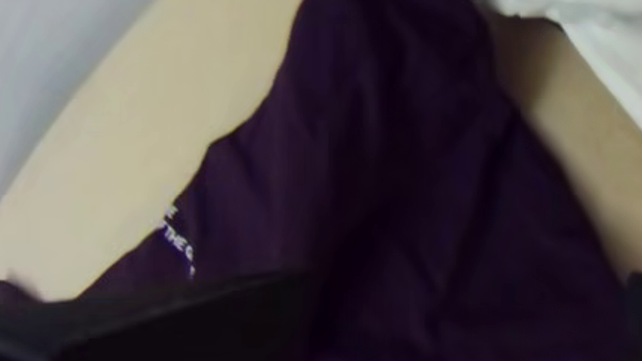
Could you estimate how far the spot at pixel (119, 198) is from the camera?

16.5 in.

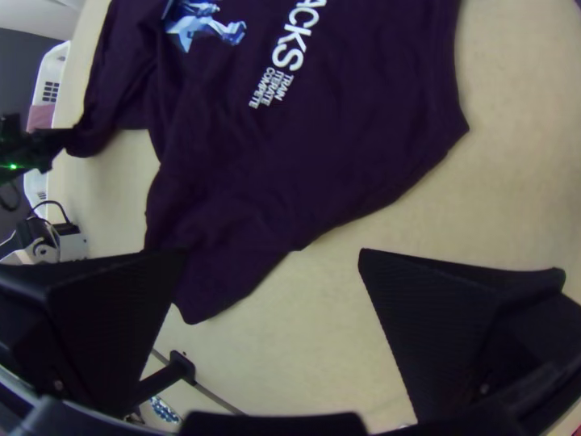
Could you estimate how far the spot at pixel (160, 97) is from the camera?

10.9 in.

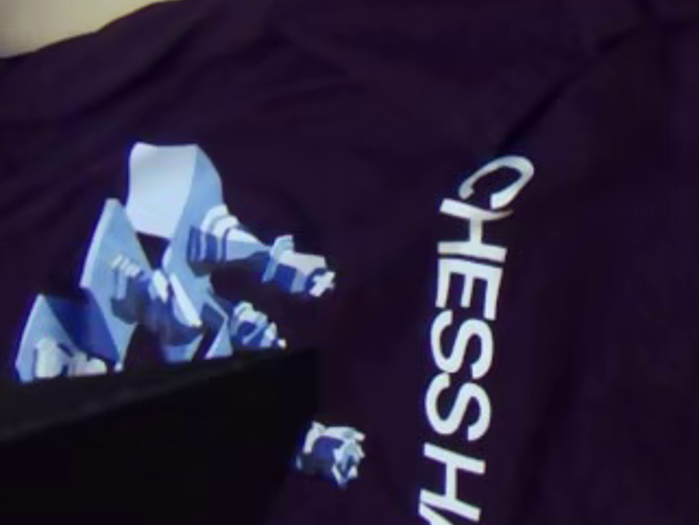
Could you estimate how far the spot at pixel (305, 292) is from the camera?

11.8 in.

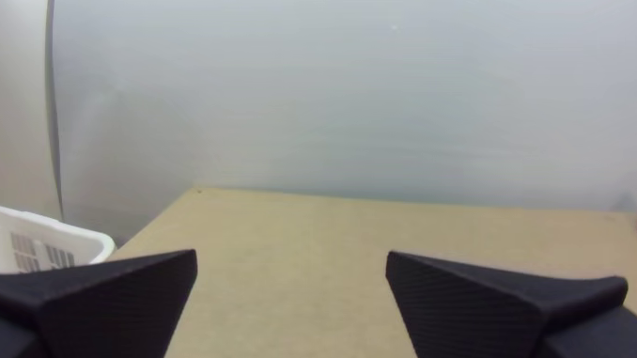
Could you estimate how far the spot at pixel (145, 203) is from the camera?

24.3 in.

